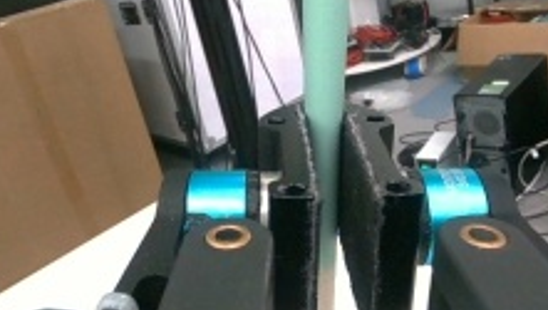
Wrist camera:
The camera is separated from the spot at (388, 88) by 3.06 m.
Of the two, the spot at (378, 60) and the spot at (229, 73), the farther is the spot at (378, 60).
In camera coordinates, the spot at (90, 177) has a depth of 2.15 m.
The depth of the spot at (472, 65) is 2.71 m.
In this image, the depth of the spot at (80, 35) is roughly 2.03 m.
The picture puts the spot at (536, 187) at a depth of 1.79 m.
